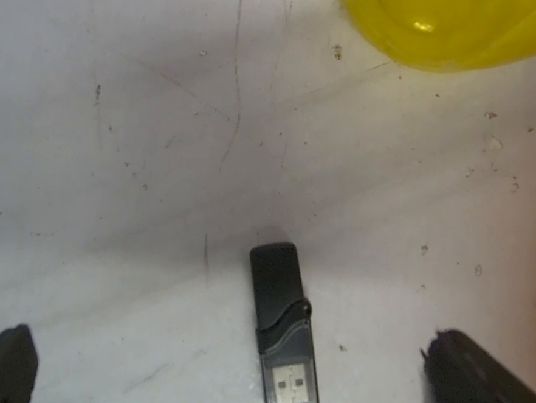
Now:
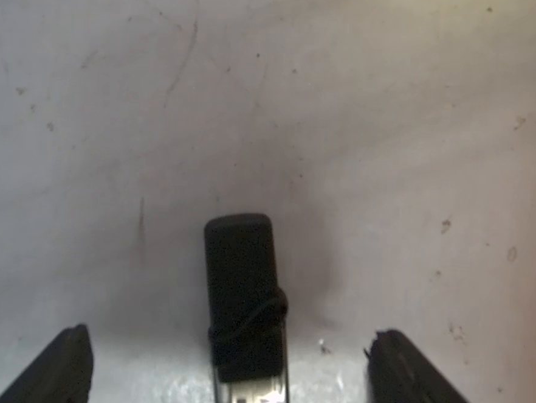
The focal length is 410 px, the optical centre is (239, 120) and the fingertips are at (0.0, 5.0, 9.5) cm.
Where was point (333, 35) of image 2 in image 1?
[330, 118]
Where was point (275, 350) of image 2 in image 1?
[302, 343]
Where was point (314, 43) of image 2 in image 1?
[318, 124]
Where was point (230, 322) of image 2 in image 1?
[268, 321]
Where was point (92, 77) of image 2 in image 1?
[172, 153]
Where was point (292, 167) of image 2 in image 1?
[309, 209]
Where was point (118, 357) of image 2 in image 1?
[191, 353]
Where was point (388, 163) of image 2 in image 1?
[376, 204]
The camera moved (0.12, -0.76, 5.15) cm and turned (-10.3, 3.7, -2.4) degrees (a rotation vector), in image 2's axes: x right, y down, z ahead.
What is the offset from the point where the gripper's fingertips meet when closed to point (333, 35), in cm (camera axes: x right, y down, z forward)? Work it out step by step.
Match in image 1: (330, 118)
Lens distortion: small
Without the rotation = (330, 118) rotated by (10.3, -3.7, 2.4) degrees = (305, 47)
Parallax in x = 305 − 333 = -28 px
Pixels from centre = 305 − 239 = 66 px
Depth = (focal length × move right − pixels from centre × move ahead) ÷ parallax = (410 × 0.12 − 66 × 5.15) ÷ (-28) = (49.2 − 339.9) ÷ (-28) = -290.7 ÷ (-28) = 10.4 cm
Right of the camera ≈ 2.4 cm
Down from the camera ≈ -2.0 cm
From the fingertips = (right, down, depth) − fingertips = (2.4, -2.0, 10.4) − (0.0, 5.0, 9.5) = (2.4, -7.0, 0.9) cm
Between the fingers? no
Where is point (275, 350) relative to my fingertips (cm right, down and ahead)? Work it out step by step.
Match in image 1: (302, 343)
Lens distortion: small
Without the rotation = (302, 343) rotated by (10.3, -3.7, 2.4) degrees = (264, 256)
Parallax in y = 256 − 350 = -94 px
Pixels from centre = 256 − 120 = 136 px
Depth = (focal length × move down − pixels from centre × move ahead) ÷ parallax = (410 × (-0.76) − 136 × 5.15) ÷ (-94) = (-311.6 − 700.4) ÷ (-94) = -1012 ÷ (-94) = 10.8 cm
Right of the camera ≈ 0.9 cm
Down from the camera ≈ 5.7 cm
From the fingertips = (right, down, depth) − fingertips = (0.9, 5.7, 10.8) − (0.0, 5.0, 9.5) = (0.9, 0.7, 1.3) cm
Between the fingers? maybe
